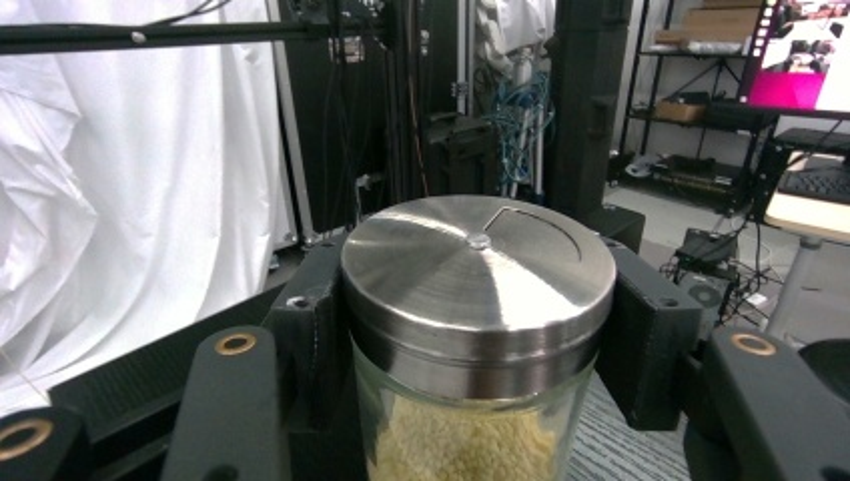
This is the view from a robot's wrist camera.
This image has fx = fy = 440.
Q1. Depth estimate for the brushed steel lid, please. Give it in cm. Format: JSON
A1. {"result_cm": 7.7}

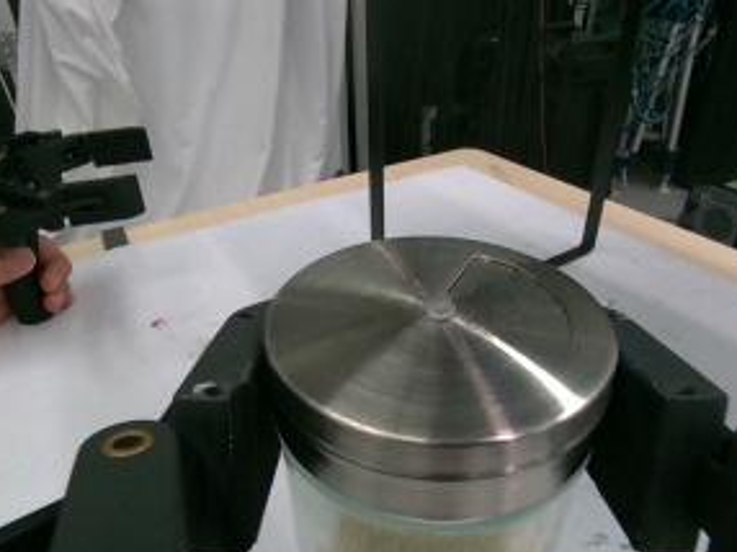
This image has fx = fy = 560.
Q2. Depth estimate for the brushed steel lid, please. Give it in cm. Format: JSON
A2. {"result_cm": 8.1}

